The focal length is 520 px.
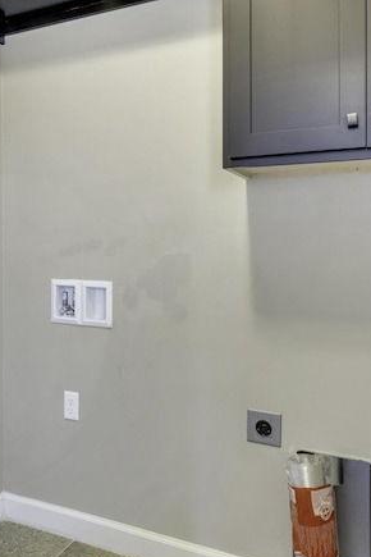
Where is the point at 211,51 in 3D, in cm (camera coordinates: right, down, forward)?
(9, -83, 184)

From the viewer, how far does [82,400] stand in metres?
2.16

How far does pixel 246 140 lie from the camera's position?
149cm

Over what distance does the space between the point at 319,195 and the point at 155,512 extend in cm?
134

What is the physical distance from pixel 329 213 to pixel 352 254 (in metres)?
0.15

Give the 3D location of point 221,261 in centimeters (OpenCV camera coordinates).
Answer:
(12, -7, 190)

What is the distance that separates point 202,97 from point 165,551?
5.58 feet

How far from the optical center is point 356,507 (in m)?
1.90

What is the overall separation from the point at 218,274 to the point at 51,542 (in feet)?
4.30

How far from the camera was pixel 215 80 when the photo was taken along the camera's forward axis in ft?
6.05

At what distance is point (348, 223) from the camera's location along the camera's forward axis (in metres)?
1.74

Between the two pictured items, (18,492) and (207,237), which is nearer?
(207,237)

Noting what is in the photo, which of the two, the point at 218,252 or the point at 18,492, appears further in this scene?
the point at 18,492

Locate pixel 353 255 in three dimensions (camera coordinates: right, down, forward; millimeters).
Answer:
(531, -84, 1748)

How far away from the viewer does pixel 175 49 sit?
74.5 inches

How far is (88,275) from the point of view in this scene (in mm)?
2104

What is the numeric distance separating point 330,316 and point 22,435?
1414 mm

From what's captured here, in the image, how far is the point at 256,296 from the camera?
187 cm

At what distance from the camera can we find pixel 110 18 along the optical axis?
1973 millimetres

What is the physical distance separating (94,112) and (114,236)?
0.52 meters
